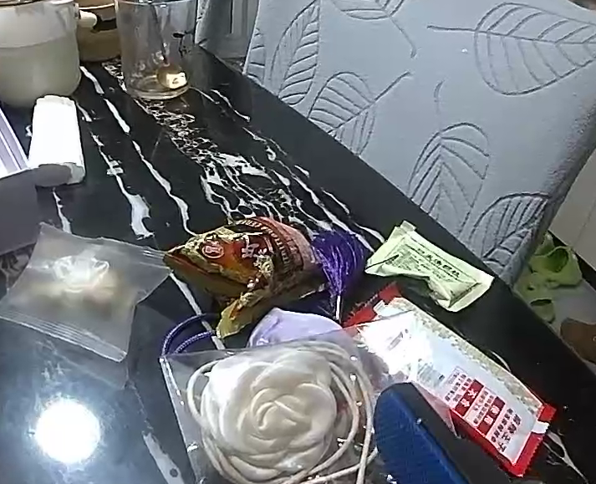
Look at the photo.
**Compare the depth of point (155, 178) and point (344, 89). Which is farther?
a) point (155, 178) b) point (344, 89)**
b) point (344, 89)

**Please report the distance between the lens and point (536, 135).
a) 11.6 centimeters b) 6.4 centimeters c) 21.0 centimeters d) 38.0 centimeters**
d) 38.0 centimeters

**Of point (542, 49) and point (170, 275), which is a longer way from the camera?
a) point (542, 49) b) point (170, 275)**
a) point (542, 49)

